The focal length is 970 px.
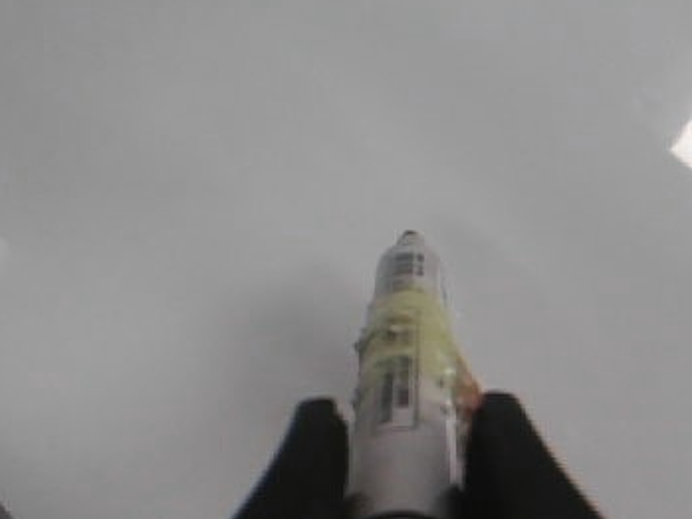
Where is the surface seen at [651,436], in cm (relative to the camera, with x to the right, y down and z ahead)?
(8.0, 4.7, 25.4)

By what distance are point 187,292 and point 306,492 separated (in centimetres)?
19.4

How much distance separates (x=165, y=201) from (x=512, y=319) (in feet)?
0.35

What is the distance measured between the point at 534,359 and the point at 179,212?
11.0cm

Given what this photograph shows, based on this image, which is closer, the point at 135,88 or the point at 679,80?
the point at 679,80

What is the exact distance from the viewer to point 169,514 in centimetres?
27.1

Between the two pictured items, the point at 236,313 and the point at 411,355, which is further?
the point at 236,313

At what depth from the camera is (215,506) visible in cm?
26.9

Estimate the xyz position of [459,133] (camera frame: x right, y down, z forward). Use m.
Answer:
(0.033, -0.036, 0.277)

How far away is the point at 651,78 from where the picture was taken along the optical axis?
0.27 m

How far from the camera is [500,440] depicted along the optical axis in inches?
3.97

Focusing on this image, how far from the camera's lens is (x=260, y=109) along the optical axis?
0.942ft

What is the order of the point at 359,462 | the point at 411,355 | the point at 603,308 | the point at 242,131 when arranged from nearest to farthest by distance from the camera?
the point at 359,462 → the point at 411,355 → the point at 603,308 → the point at 242,131

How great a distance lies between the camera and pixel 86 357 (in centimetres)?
28.2

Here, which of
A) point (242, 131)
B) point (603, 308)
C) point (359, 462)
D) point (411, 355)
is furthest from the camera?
point (242, 131)

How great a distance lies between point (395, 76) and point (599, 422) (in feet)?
0.37

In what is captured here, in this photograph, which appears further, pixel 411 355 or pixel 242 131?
pixel 242 131

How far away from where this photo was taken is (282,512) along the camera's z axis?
0.09 m

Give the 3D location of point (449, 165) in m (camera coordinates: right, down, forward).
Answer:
(0.030, -0.027, 0.276)

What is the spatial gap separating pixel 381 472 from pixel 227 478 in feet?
0.55

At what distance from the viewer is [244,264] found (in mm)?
280

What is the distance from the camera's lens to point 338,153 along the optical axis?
0.923 feet

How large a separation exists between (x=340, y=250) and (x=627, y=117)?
0.296ft
